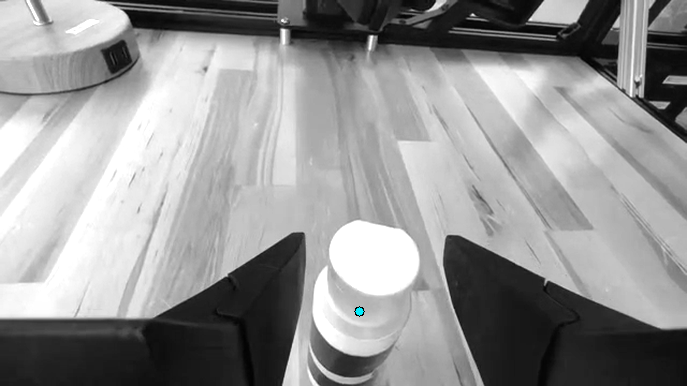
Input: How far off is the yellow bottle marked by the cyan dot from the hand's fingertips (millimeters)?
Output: 18 mm
